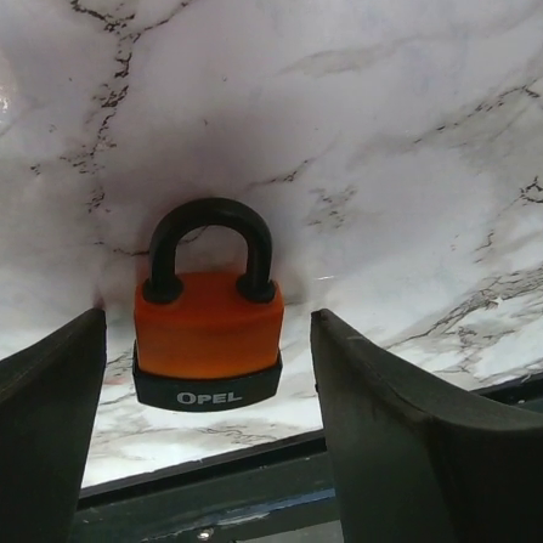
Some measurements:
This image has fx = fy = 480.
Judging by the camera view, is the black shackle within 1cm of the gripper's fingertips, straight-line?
No.

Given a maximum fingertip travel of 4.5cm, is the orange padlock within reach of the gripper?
Yes.

